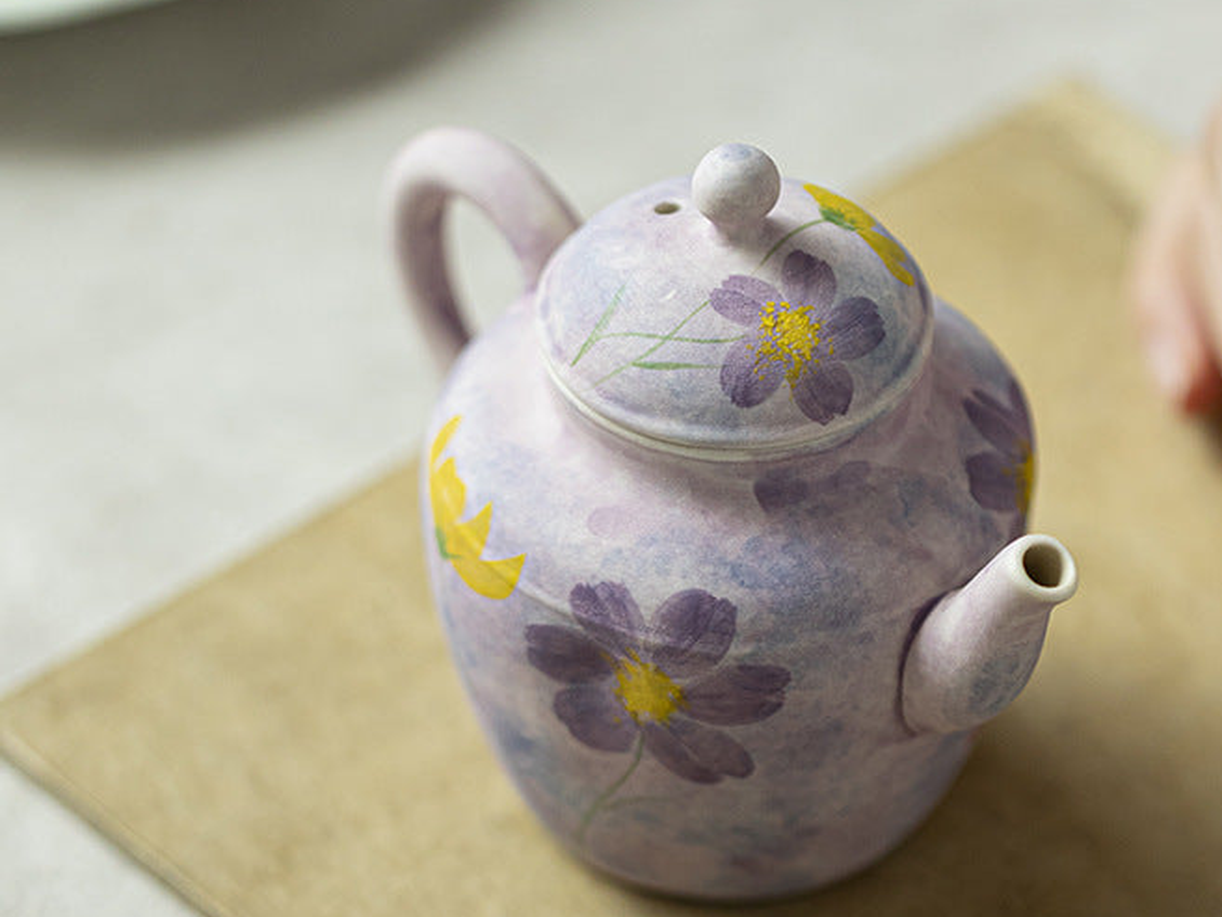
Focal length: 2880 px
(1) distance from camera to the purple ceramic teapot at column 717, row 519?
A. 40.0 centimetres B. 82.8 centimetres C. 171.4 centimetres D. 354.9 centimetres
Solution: A
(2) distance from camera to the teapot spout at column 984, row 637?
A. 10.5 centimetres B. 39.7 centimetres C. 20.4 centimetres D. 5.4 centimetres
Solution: B
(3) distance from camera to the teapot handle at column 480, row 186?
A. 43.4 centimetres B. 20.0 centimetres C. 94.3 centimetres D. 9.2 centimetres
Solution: A
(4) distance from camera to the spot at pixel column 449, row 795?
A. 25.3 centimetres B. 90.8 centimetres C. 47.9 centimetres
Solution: C
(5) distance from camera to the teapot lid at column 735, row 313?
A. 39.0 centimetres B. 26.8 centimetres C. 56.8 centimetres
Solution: A
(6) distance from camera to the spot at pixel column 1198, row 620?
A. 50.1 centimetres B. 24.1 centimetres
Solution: A
